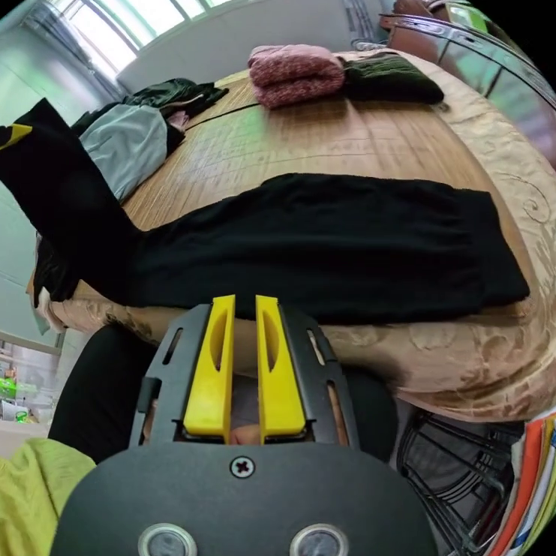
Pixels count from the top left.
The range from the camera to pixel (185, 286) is 28.5 centimetres.
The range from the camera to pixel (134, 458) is 3.3 centimetres.
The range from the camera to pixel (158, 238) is 35.3 centimetres.
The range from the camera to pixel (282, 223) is 28.9 centimetres.
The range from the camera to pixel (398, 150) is 33.6 centimetres.
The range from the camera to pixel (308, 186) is 30.0 centimetres.
